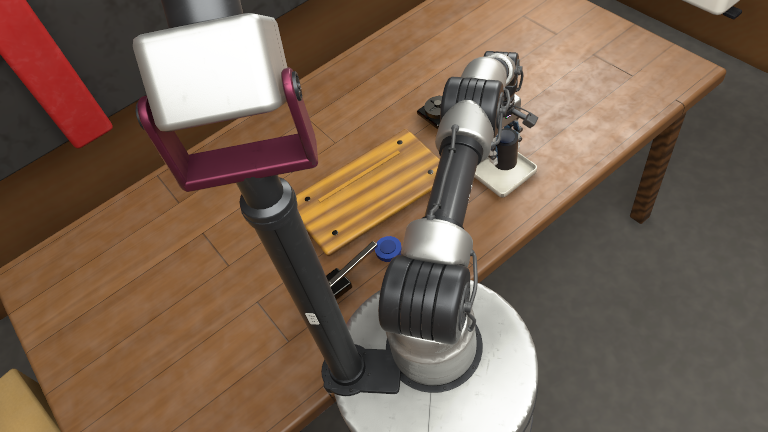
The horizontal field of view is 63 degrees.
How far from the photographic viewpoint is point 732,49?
2.722m

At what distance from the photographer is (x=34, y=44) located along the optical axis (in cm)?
163.5

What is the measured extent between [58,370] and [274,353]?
523mm

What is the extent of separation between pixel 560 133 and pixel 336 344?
1.031 metres

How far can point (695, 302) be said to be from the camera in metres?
2.100

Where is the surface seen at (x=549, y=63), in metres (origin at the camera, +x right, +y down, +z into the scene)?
(0.490, -0.452, 1.840)

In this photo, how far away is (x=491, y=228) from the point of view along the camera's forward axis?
152.7 centimetres

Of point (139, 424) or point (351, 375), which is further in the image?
point (139, 424)

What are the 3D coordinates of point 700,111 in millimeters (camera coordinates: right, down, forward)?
(1317, -435, 2584)

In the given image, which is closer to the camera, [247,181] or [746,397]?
[247,181]

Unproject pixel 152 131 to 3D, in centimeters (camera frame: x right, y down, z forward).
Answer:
(-20.2, -7.4, 54.2)

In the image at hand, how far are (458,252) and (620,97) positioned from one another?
1064 mm

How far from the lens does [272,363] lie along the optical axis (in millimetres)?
1397

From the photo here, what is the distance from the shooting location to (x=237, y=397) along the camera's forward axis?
1361mm

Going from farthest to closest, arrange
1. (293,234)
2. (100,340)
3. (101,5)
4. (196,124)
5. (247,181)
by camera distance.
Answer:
1. (101,5)
2. (100,340)
3. (293,234)
4. (247,181)
5. (196,124)

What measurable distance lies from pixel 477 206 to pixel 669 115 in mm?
588

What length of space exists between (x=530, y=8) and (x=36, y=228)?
1931mm

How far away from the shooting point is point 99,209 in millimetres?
1746

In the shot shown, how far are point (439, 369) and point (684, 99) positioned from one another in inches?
46.25

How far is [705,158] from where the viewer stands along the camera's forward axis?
8.010 ft

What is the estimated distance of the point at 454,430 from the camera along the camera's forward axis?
95.6 centimetres

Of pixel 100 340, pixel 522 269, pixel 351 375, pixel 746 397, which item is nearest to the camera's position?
pixel 351 375

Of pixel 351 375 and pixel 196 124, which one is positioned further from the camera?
pixel 351 375
